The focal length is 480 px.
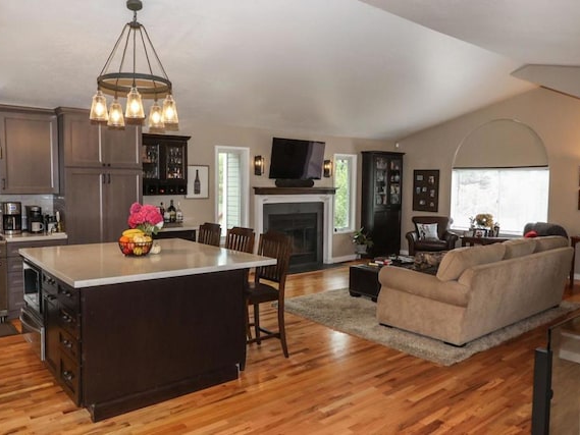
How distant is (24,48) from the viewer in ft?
14.4

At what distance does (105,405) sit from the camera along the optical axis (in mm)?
3146

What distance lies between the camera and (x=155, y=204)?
690cm

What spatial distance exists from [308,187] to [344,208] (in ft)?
4.23

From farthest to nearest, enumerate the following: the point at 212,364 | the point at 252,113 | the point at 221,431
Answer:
the point at 252,113 → the point at 212,364 → the point at 221,431

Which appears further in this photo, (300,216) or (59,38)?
(300,216)

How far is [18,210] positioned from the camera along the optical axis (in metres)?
5.69

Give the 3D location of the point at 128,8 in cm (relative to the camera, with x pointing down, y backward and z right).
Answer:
(-171, -391, -132)

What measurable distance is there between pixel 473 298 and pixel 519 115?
5389 mm

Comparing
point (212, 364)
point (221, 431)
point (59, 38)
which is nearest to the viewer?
point (221, 431)

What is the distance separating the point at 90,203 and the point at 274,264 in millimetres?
3039

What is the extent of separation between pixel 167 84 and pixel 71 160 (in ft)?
9.69

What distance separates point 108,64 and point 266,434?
12.7 ft

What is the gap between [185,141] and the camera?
22.6ft

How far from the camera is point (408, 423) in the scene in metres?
3.16

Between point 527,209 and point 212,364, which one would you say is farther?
point 527,209

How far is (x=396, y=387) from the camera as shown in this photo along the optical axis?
3705 millimetres

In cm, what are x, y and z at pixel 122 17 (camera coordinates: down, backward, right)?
(-171, -409, -143)

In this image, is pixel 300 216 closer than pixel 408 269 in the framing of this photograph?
No

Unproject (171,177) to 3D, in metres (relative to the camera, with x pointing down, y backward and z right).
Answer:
(-0.57, -6.83, -1.69)

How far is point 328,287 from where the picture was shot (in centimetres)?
705

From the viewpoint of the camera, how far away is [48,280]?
11.9ft

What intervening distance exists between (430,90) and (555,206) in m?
3.02
